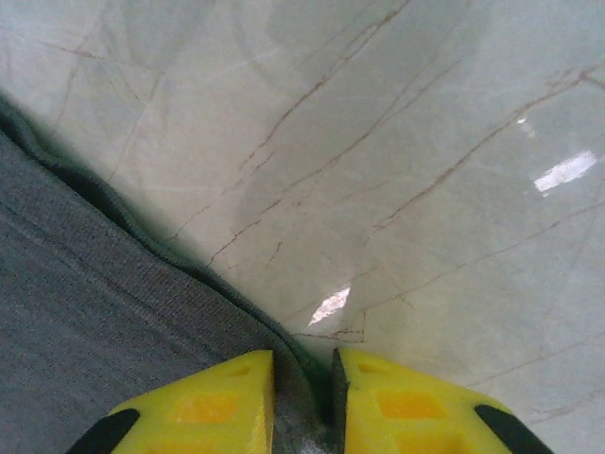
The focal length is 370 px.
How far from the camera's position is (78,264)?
8.1 cm

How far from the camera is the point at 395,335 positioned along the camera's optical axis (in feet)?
0.276

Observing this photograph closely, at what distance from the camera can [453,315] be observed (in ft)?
0.257

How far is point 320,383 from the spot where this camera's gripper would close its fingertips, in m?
0.007

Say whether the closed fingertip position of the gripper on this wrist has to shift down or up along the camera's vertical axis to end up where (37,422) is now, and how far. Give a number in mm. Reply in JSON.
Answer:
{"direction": "down", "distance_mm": 30}

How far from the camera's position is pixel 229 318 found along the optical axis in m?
0.084

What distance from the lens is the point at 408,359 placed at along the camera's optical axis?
87 mm

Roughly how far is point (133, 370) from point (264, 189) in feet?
0.206

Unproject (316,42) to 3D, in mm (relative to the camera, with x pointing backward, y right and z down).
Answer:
(-57, 3, -29)

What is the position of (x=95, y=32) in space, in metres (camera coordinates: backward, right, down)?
(-0.062, -0.034, -0.033)

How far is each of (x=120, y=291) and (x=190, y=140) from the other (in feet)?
0.129

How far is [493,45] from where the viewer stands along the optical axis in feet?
0.173

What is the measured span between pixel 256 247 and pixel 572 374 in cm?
7.4

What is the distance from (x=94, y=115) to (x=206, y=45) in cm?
2.7

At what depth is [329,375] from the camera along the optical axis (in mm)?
93

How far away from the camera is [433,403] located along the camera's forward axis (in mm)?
65

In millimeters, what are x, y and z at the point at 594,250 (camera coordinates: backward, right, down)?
(-65, 53, 4)

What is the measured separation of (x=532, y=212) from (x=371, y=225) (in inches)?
1.10

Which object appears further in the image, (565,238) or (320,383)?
(320,383)

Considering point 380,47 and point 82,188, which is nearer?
point 380,47

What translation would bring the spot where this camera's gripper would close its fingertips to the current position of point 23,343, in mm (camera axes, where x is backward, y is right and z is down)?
(-9, -78, -3)

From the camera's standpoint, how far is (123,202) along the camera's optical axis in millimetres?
79

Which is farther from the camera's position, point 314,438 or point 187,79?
point 314,438

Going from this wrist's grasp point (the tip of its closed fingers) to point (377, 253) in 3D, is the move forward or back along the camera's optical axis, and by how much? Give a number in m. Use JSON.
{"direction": "back", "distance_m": 0.019}
